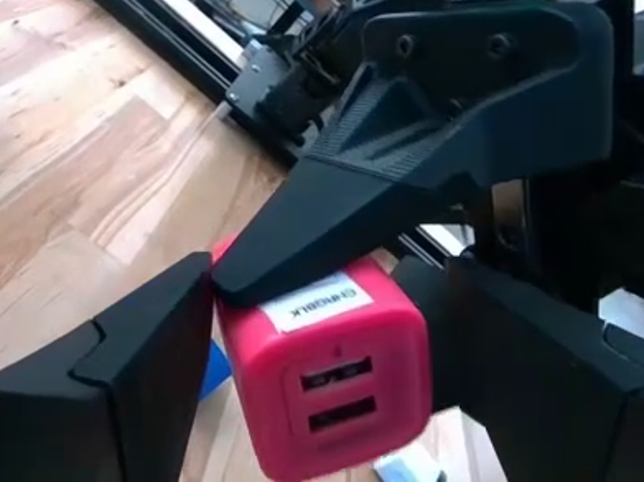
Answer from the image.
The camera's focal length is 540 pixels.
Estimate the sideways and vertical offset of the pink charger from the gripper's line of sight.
0.3 cm to the left and 0.1 cm down

